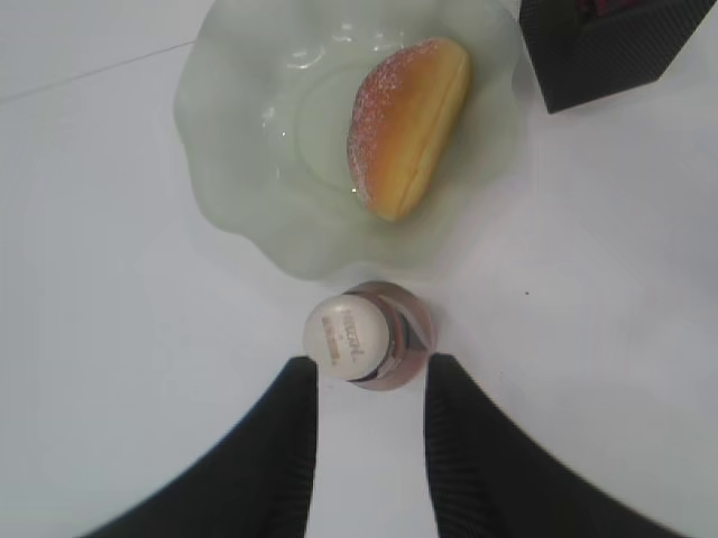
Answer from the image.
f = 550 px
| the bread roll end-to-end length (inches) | 4 |
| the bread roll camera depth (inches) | 13 |
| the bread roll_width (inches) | 2 |
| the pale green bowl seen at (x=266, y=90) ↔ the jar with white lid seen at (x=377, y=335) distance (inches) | 10 |
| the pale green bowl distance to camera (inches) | 15 |
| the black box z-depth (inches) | 12 |
